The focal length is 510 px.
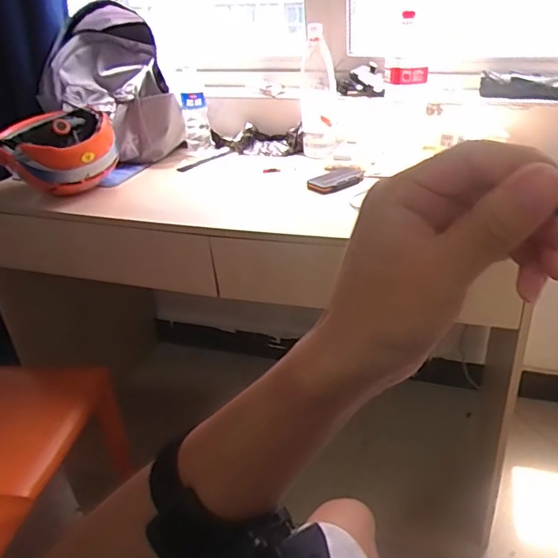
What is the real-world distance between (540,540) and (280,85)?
51.69 inches

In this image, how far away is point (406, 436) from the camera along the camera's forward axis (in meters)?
1.448

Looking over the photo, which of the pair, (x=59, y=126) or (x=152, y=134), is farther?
(x=152, y=134)

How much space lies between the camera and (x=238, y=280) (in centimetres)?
105.1

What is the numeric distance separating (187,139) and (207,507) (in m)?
1.269

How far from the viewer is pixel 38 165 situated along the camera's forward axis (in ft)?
3.361

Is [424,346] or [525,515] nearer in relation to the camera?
[424,346]

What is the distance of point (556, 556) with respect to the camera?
110.7cm

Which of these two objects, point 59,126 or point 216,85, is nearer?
point 59,126

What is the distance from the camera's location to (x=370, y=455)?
1.353 meters

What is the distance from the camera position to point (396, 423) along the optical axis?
1.484 meters

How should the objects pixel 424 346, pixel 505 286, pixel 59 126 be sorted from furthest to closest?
pixel 59 126
pixel 505 286
pixel 424 346

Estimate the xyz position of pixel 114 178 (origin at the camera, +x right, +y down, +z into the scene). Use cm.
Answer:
(-37.6, -23.5, 121.1)

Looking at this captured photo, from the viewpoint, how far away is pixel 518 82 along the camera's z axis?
3.841 ft

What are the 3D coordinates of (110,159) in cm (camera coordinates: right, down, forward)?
(-36.0, -26.0, 113.5)

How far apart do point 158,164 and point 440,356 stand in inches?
39.42

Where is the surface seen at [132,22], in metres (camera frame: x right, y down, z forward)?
(-0.407, -0.726, 1.462)

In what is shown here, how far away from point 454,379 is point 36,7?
157.9 centimetres

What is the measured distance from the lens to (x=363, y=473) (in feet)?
4.162

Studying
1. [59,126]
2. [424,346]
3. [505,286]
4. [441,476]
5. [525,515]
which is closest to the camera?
[424,346]

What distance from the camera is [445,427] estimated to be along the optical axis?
1481 mm

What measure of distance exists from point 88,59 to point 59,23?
13.9cm

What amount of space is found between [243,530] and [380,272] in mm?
156
